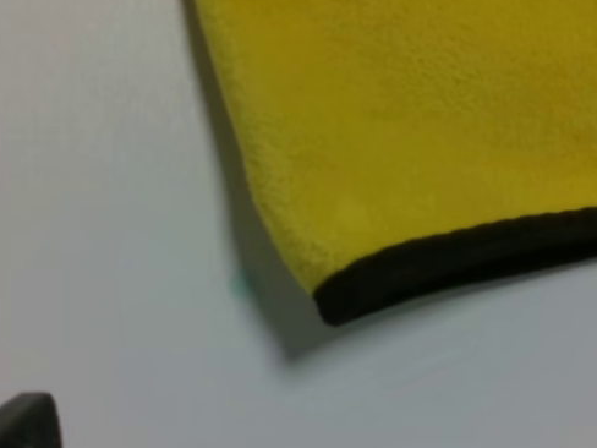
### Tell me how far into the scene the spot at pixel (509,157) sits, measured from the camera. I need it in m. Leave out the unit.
0.199

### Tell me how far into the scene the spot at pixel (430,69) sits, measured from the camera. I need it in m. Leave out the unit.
0.193

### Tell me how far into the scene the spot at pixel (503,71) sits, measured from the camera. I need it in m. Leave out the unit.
0.199

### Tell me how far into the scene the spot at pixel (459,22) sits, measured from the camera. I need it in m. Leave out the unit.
0.195

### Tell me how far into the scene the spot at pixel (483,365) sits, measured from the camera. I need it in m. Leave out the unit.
0.213

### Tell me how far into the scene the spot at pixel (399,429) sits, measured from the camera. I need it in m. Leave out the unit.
0.206

